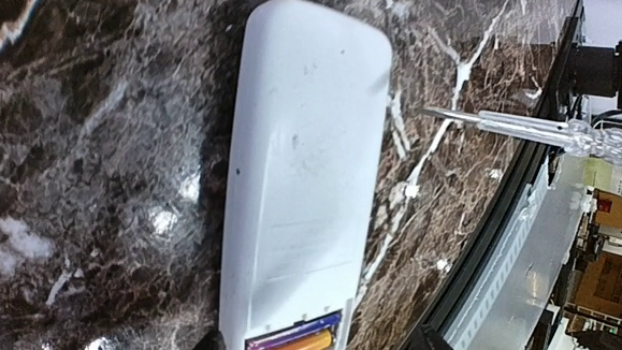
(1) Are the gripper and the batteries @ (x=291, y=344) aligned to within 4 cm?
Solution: Yes
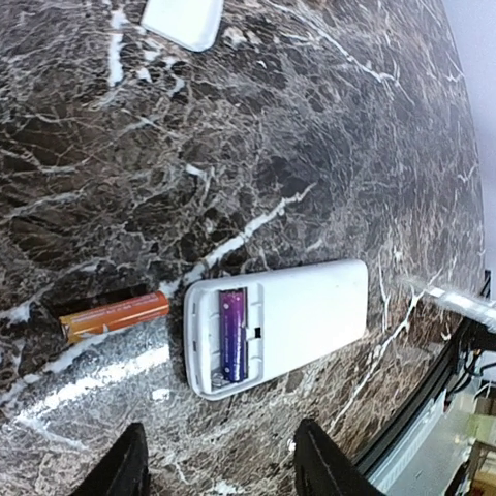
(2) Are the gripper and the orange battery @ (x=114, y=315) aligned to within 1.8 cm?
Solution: No
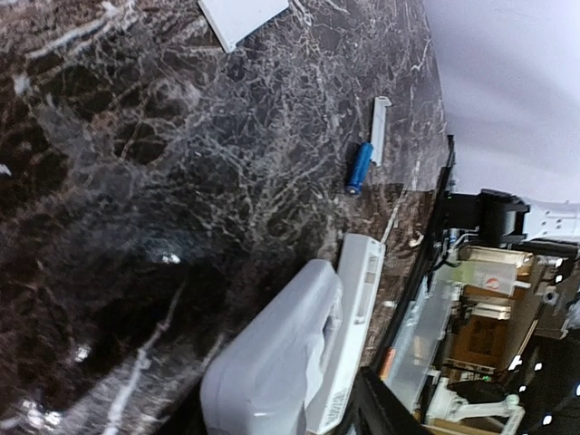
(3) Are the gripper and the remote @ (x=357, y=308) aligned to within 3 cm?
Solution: No
